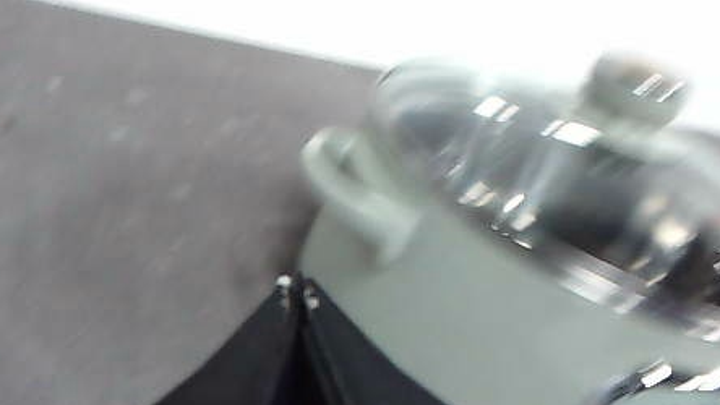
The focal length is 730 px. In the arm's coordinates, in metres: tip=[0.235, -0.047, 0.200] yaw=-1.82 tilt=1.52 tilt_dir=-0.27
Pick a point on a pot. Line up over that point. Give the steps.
Pot: at (527, 300)
Where the gripper would land: below the image
Error right in the image ≈ 0.112 m
Error up in the image ≈ 0.130 m
Image right, in the arm's axes = (cos(yaw), sin(yaw)) = (cos(-1.82), sin(-1.82)) = (-0.247, -0.969)
Image up, in the arm's axes = (-sin(yaw), cos(yaw)) = (0.969, -0.247)
Move = error right × image right + error up × image up = 0.112 × (-0.247, -0.969) + 0.130 × (0.969, -0.247) = (0.098, -0.141) m
New position = tip + move = (0.235, -0.047) + (0.098, -0.141) = (0.333, -0.188) m
Length of the move = √(0.098² + (-0.141)²) = 0.172 m
Lined up before the move (within 0.02 m)? 0.172 ≥ 0.02, so no
